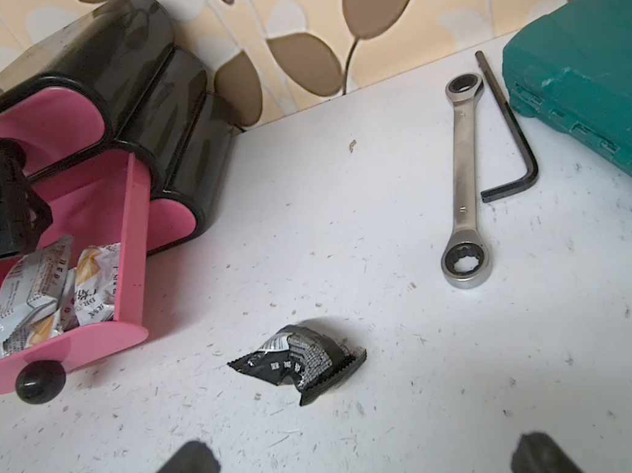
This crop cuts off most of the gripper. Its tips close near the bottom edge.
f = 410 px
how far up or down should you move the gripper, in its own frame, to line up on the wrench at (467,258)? In the tool frame, the vertical correction needed to align with the wrench at (467,258) is 5.6cm down.
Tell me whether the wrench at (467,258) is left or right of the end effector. The wrench at (467,258) lies to the gripper's right.
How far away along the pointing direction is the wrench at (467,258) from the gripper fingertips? The remaining forward travel before the fingers are even with the wrench at (467,258) is 18.9cm.
